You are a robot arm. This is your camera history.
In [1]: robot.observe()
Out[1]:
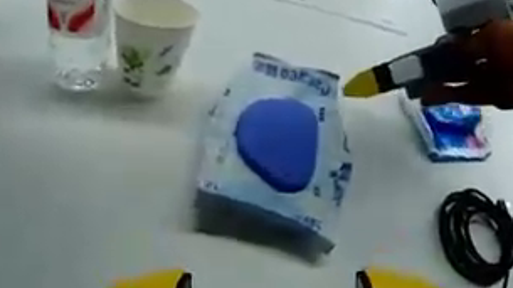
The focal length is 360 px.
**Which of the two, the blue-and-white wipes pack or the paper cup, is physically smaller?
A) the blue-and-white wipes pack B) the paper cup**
B

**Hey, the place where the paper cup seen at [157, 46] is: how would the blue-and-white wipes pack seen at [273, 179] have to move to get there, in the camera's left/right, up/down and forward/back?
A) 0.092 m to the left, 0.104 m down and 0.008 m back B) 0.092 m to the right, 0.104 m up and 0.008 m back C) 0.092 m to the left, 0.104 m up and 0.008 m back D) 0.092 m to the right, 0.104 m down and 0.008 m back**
C

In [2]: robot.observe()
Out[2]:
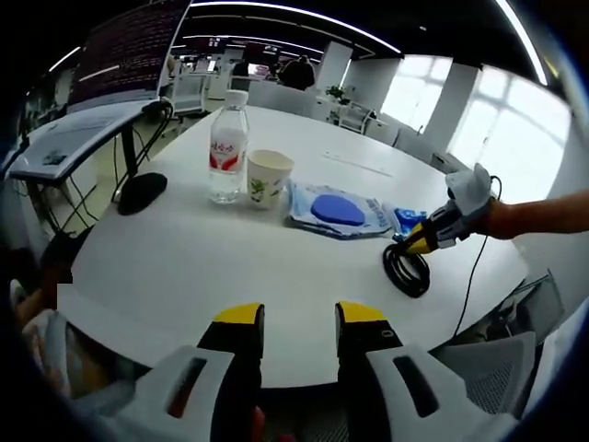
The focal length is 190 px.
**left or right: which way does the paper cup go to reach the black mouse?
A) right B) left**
B

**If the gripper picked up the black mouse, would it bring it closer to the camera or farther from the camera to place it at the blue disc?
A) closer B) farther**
B

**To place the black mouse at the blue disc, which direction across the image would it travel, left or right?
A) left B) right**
B

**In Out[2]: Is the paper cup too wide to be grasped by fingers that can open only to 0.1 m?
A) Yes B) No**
B

